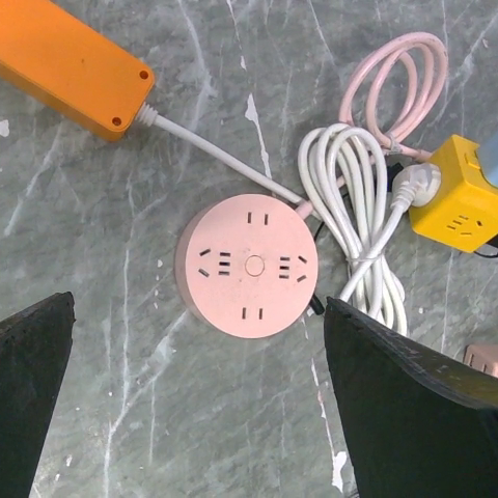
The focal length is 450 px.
Counting pixel columns from the left edge, does the orange power strip at <20, 36> sit in a higher-numbered column than the yellow cube socket at <471, 210>?
Answer:
no
If sunlight bounced off a mirror at the yellow cube socket at <471, 210> and landed on the orange power strip at <20, 36>, which way in the frame would the reflected light travel, right or left?
Answer:
left
If a gradient fades the image to black at its bottom edge, which of the orange power strip at <20, 36> or the yellow cube socket at <471, 210> would be dimmed more?
Answer:
the yellow cube socket
